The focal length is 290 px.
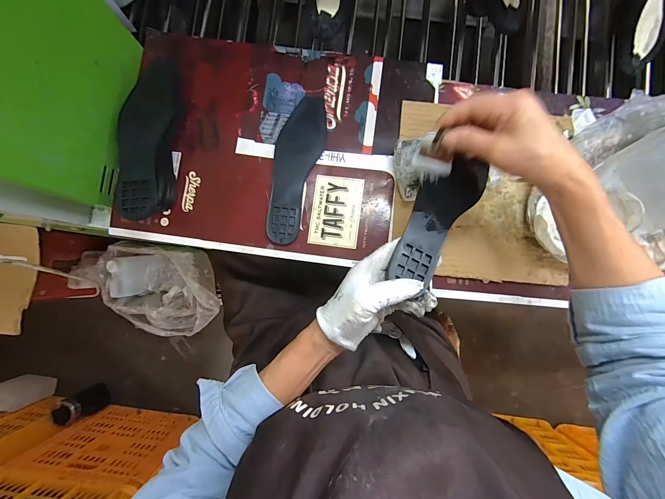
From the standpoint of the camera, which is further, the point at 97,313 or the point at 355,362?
the point at 97,313

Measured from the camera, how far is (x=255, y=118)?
447 millimetres

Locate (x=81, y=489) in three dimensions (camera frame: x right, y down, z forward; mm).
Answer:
(-686, 653, 785)

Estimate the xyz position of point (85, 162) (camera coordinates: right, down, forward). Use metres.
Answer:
(-0.331, -0.116, 0.384)

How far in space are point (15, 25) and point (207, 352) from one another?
1202mm

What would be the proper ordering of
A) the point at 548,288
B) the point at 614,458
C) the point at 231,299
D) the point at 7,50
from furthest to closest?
the point at 231,299
the point at 548,288
the point at 7,50
the point at 614,458

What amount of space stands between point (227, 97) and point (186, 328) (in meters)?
0.868

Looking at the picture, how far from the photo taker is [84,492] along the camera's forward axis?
77.7cm

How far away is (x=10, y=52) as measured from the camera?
286 millimetres

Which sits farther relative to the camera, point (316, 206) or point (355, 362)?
point (316, 206)

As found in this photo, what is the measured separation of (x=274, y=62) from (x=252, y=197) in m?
0.222

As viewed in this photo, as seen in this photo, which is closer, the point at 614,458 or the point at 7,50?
the point at 614,458

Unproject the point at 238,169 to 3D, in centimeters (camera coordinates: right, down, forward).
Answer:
(-14.2, -12.1, 43.4)

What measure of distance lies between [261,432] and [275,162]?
0.343 metres

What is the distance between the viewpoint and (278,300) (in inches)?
21.48

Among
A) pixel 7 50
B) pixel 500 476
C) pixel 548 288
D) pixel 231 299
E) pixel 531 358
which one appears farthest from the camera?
pixel 531 358

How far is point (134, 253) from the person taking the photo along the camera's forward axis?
3.324ft

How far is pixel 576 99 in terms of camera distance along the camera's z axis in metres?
0.457

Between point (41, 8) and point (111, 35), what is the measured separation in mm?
98

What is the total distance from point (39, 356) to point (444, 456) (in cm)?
172.0

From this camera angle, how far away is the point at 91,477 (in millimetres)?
822

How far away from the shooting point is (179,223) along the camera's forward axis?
0.434 m

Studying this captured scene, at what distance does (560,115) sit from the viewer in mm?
447
